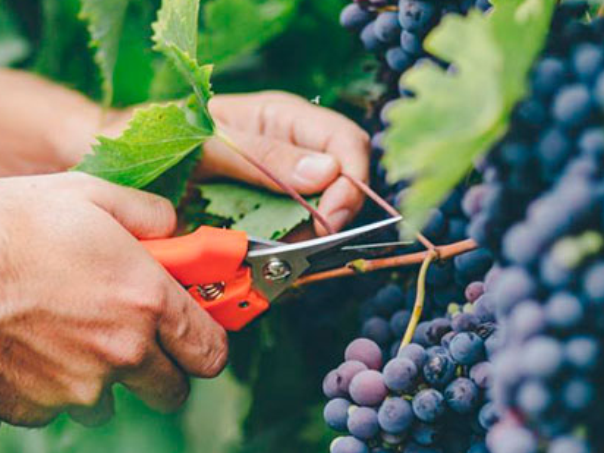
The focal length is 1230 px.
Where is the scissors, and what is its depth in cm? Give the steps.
Pixel: (254, 267)
Opposite edges: (172, 276), (400, 244)
Size in pixels = sqrt((400 - 172)**2 + (276 - 244)**2) = 230 px
Physical size ~ 10.1 cm
Depth = focal length * physical size / size in pixels = 1230 * 10.1 / 230 = 54.0 cm
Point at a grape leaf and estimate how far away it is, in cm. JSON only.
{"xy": [465, 90], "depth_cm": 38.9}
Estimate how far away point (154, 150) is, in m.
0.533
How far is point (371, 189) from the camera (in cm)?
56.5
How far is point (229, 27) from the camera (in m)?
0.631
